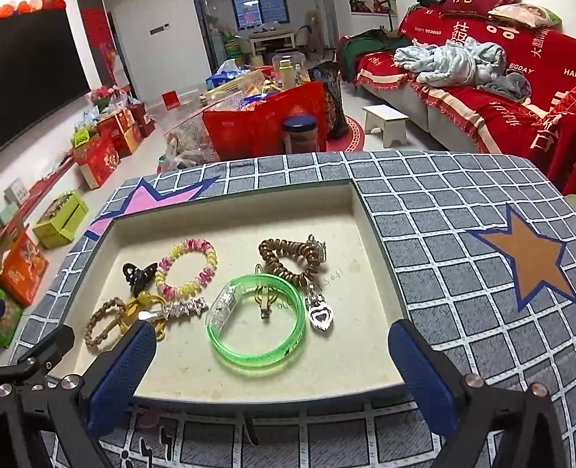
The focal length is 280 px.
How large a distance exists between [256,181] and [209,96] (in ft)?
2.41

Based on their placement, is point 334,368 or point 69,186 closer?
point 334,368

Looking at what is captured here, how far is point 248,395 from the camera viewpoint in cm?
16.3

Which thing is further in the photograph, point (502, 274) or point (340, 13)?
point (340, 13)

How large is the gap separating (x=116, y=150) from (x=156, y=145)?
391 millimetres

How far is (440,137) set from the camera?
122.4cm

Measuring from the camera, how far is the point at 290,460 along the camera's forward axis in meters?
0.13

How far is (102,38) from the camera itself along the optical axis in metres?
2.19

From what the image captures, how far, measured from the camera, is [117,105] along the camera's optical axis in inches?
78.55

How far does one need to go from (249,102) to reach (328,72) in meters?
0.28

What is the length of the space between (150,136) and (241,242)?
2.76 m

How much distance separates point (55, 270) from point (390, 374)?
1.69m

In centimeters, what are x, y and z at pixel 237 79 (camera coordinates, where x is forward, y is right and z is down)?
(88.1, -17.7, -56.4)

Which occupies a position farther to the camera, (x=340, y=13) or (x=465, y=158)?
(x=340, y=13)

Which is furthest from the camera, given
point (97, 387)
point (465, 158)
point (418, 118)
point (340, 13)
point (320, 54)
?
point (320, 54)

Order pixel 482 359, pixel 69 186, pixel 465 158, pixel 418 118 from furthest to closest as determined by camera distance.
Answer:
1. pixel 69 186
2. pixel 418 118
3. pixel 465 158
4. pixel 482 359

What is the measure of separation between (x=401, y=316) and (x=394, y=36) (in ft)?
9.96

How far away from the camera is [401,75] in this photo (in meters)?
1.39

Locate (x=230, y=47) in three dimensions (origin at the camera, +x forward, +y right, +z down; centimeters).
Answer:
(471.0, -112.9, -390.9)

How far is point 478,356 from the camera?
0.512 ft

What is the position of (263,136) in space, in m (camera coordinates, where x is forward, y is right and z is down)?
(0.667, -0.060, -0.247)

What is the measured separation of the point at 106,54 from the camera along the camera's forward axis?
7.692ft

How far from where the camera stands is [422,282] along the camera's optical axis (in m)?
0.21
